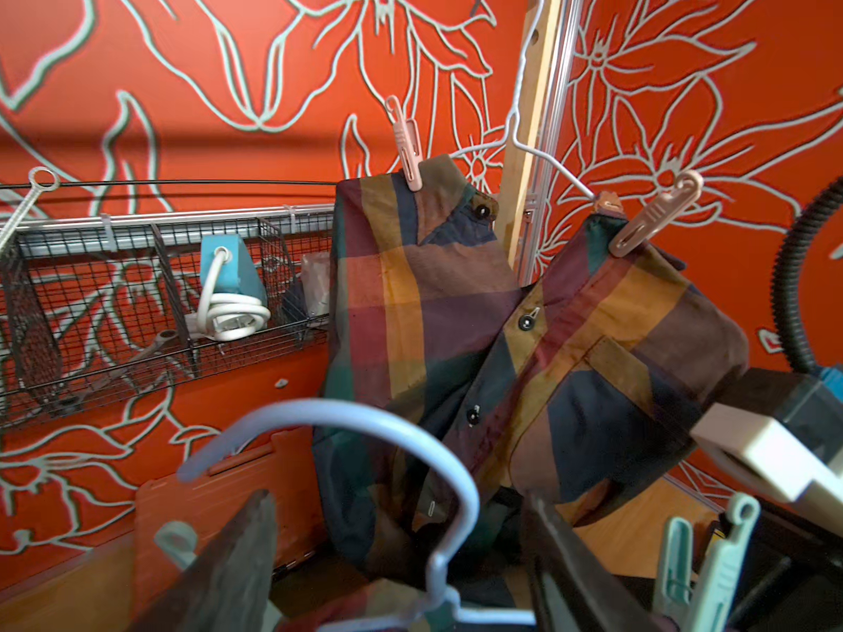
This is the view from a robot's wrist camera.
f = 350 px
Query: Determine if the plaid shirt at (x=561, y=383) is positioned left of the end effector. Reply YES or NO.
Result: NO.
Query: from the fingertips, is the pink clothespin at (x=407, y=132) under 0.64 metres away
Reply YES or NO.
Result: YES.
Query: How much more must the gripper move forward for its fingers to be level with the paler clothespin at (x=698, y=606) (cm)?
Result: 1.5 centimetres.
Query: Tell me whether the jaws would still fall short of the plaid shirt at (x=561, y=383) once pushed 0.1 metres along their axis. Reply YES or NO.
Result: YES.
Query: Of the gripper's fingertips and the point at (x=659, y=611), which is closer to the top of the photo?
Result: The gripper's fingertips.
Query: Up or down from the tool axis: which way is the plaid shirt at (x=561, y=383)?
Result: Down.
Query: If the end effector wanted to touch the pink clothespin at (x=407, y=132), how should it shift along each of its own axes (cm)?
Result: Right by 0.6 centimetres; up by 7.4 centimetres; forward by 28.7 centimetres.
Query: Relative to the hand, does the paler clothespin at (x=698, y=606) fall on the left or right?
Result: Right.
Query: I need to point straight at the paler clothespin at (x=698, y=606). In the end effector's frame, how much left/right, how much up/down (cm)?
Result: Right by 12.2 centimetres; down by 8.1 centimetres.
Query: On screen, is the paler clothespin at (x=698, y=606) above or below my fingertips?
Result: Below.
